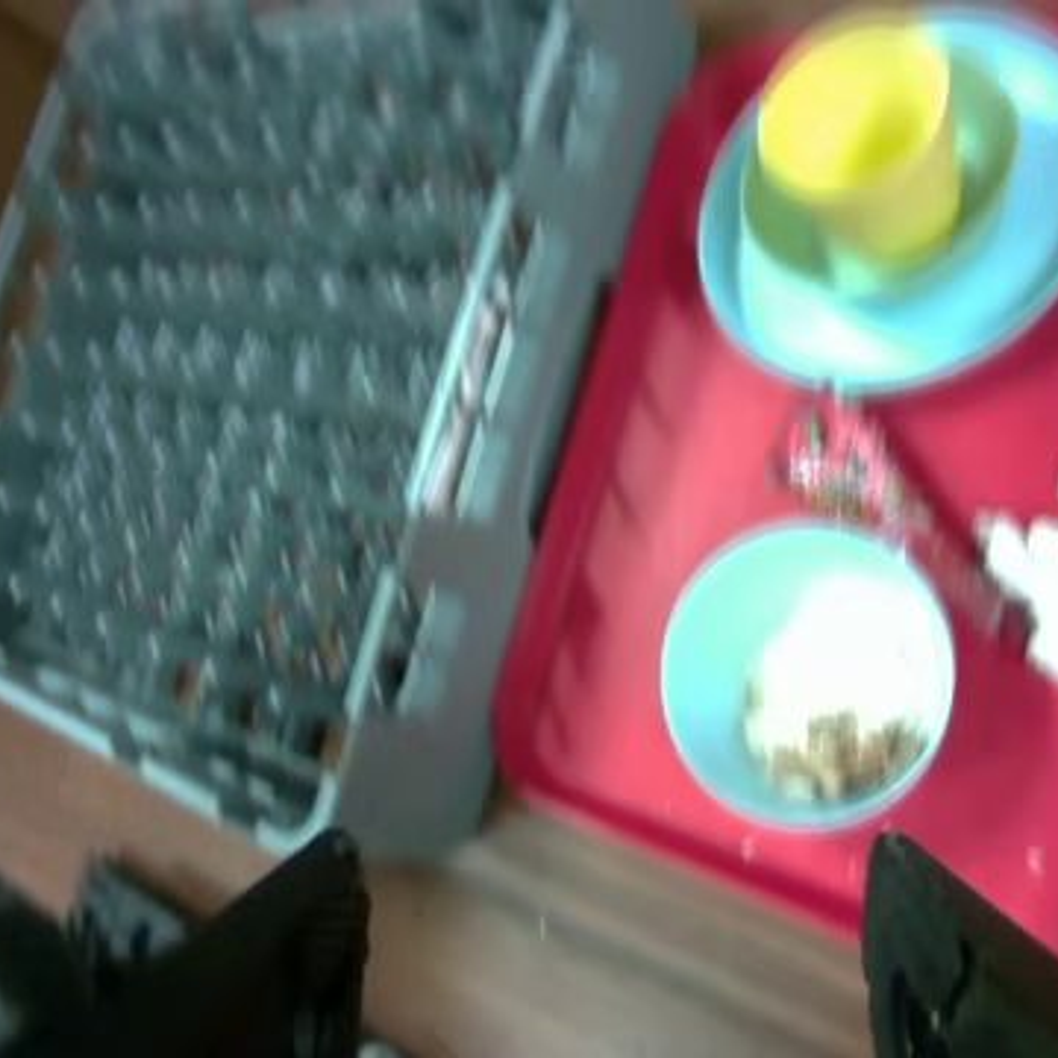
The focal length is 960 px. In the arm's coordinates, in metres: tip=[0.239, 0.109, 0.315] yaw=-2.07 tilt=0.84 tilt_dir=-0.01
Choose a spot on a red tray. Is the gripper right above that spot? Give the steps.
Red tray: pixel (1038, 809)
Going straight down, the gripper lands at: (1005, 826)
Error right in the image ~ 0.013 m
Error up in the image ~ 0.006 m
Image right, in the arm's axes = (cos(yaw), sin(yaw)) = (cos(-2.07), sin(-2.07)) = (-0.479, -0.878)
Image up, in the arm's axes = (-sin(yaw), cos(yaw)) = (0.878, -0.479)
Move = error right * image right + error up * image up = 0.013 * (-0.479, -0.878) + 0.006 * (0.878, -0.479) = (-0.001, -0.014) m
Goal = tip + move = (0.239, 0.109) + (-0.001, -0.014) = (0.238, 0.095) m
Length of the move = sqrt((-0.001)**2 + (-0.014)**2) = 0.014 m
Lined up (within 0.02 m)? 0.014 < 0.02, so yes
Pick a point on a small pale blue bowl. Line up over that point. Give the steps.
Small pale blue bowl: pixel (756, 574)
Going straight down, the gripper lands at: (1005, 826)
Error right in the image ~ -0.087 m
Error up in the image ~ 0.104 m
Image right, in the arm's axes = (cos(yaw), sin(yaw)) = (cos(-2.07), sin(-2.07)) = (-0.479, -0.878)
Image up, in the arm's axes = (-sin(yaw), cos(yaw)) = (0.878, -0.479)
Move = error right * image right + error up * image up = -0.087 * (-0.479, -0.878) + 0.104 * (0.878, -0.479) = (0.133, 0.027) m
Goal = tip + move = (0.239, 0.109) + (0.133, 0.027) = (0.372, 0.136) m
Length of the move = sqrt(0.133**2 + 0.027**2) = 0.136 m
Lined up to begin with (within 0.02 m)? 0.136 >= 0.02, so no
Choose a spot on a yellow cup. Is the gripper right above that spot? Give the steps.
Yellow cup: pixel (853, 107)
Going straight down, the gripper lands at: (1005, 826)
Error right in the image ~ -0.016 m
Error up in the image ~ 0.269 m
Image right, in the arm's axes = (cos(yaw), sin(yaw)) = (cos(-2.07), sin(-2.07)) = (-0.479, -0.878)
Image up, in the arm's axes = (-sin(yaw), cos(yaw)) = (0.878, -0.479)
Move = error right * image right + error up * image up = -0.016 * (-0.479, -0.878) + 0.269 * (0.878, -0.479) = (0.244, -0.115) m
Goal = tip + move = (0.239, 0.109) + (0.244, -0.115) = (0.483, -0.006) m
Length of the move = sqrt(0.244**2 + (-0.115)**2) = 0.270 m
Lined up (within 0.02 m)? 0.270 >= 0.02, so no
